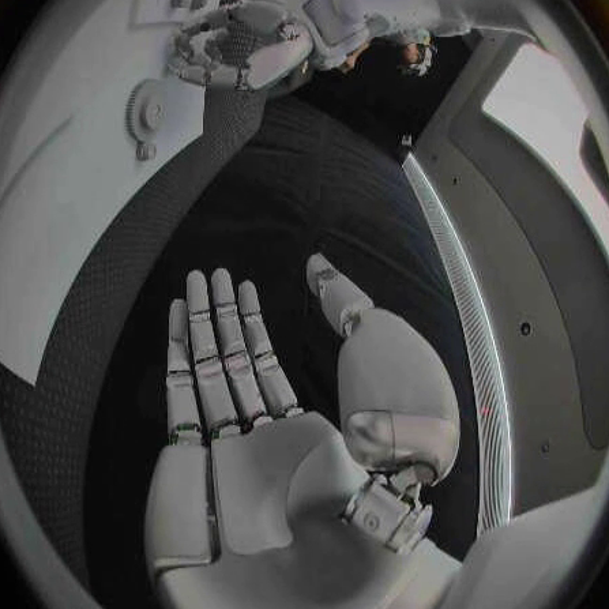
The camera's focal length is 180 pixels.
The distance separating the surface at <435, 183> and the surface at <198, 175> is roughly 278 cm.
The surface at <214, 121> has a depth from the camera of 28 cm.
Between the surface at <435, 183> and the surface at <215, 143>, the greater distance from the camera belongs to the surface at <435, 183>.
